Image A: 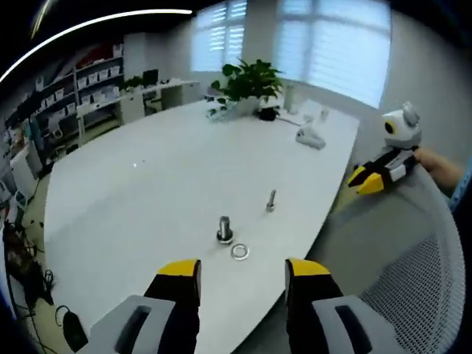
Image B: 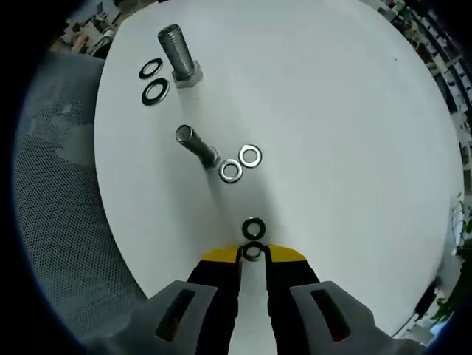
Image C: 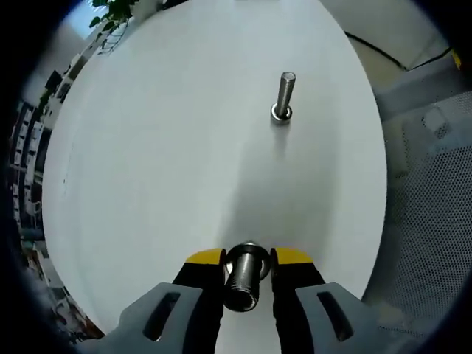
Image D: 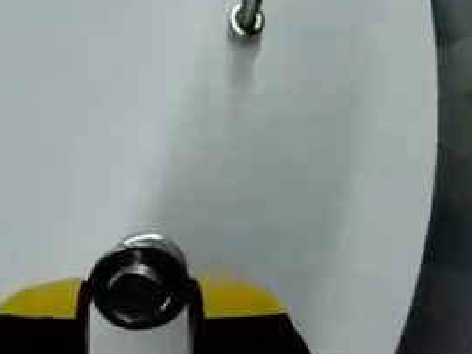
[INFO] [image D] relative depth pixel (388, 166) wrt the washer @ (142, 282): 3.5 in
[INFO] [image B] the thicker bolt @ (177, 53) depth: 3.5 in
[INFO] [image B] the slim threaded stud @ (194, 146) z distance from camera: 3.0 in
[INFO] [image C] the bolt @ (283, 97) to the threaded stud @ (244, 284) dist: 4.9 in
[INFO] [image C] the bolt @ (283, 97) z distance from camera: 4.0 in
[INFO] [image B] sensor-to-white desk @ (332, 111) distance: 5.3 in
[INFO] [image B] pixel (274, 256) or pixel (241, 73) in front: Pixel (274, 256)
